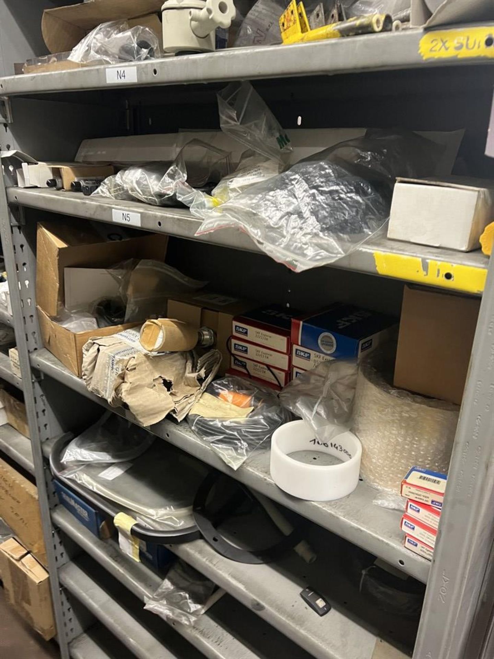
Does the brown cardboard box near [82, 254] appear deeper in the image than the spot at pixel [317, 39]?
yes

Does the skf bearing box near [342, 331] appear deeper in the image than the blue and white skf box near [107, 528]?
no

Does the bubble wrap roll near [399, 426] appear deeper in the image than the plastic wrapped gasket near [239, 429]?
no

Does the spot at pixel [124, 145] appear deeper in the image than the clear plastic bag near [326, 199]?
yes

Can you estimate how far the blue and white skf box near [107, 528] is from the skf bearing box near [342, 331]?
77.2cm

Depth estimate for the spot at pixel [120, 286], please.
145.1cm

